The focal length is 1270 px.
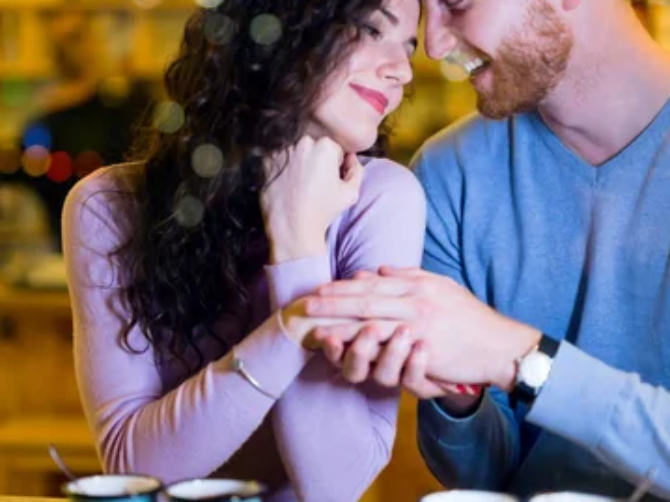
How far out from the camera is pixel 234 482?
1.18 metres

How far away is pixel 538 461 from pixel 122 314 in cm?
58

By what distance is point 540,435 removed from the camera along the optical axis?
66.3 inches

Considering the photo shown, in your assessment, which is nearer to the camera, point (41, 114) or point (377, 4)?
point (377, 4)

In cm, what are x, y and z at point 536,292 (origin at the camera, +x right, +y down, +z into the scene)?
(27, 5, 169)

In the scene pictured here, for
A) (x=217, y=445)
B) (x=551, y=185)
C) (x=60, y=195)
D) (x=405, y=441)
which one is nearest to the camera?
(x=217, y=445)

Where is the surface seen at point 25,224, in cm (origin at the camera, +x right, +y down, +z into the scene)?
(-124, -10, 507)

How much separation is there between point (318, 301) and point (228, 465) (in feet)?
1.17

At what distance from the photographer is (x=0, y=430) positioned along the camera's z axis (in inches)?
136

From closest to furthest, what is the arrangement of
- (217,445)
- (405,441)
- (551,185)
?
(217,445) → (551,185) → (405,441)

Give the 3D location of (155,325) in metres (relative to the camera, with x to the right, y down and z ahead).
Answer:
(-0.22, 0.09, 1.54)

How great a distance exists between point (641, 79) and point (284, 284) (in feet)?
1.91

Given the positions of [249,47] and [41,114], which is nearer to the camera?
[249,47]

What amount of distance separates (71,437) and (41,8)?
311cm

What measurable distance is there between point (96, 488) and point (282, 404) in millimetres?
312

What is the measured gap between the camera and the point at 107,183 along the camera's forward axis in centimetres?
161

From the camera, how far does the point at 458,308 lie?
1.39 meters

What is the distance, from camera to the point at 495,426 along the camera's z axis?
163 centimetres

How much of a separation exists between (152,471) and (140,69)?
4.57 metres

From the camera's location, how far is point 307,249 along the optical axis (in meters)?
1.46

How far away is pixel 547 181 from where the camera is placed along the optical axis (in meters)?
1.71

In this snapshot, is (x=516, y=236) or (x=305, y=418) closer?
(x=305, y=418)

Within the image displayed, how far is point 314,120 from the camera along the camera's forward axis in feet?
5.14
